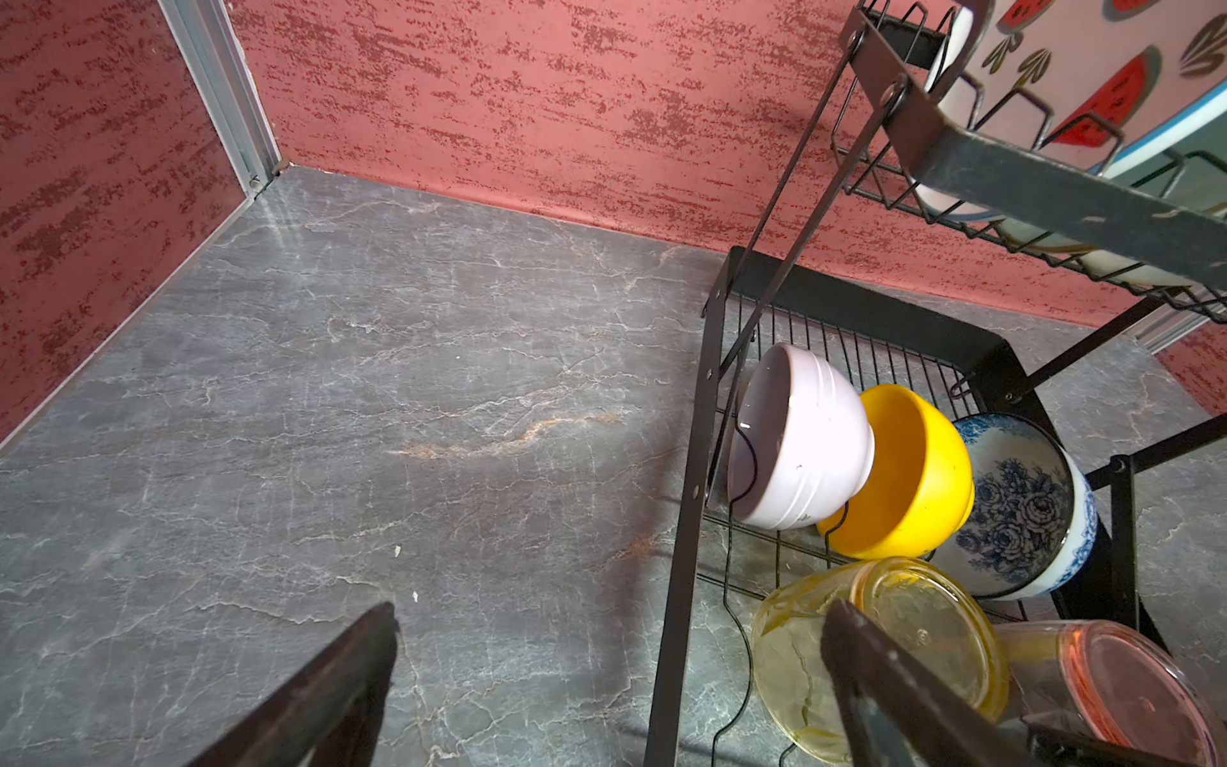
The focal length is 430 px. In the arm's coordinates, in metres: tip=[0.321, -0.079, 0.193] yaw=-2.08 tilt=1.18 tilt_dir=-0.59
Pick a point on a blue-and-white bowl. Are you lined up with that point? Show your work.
Blue-and-white bowl: at (1017, 505)
Going straight down, the gripper lands at: (540, 716)
Error right in the image ≈ 0.314 m
Error up in the image ≈ 0.106 m
Image right, in the arm's axes = (cos(yaw), sin(yaw)) = (cos(-2.08), sin(-2.08)) = (-0.487, -0.873)
Image up, in the arm's axes = (-sin(yaw), cos(yaw)) = (0.873, -0.487)
Move = error right · image right + error up · image up = 0.314 · (-0.487, -0.873) + 0.106 · (0.873, -0.487) = (-0.060, -0.326) m
New position = tip + move = (0.321, -0.079) + (-0.060, -0.326) = (0.261, -0.405) m
Length of the move = √((-0.060)² + (-0.326)²) = 0.331 m
Lined up (within 0.02 m)? 0.331 ≥ 0.02, so no
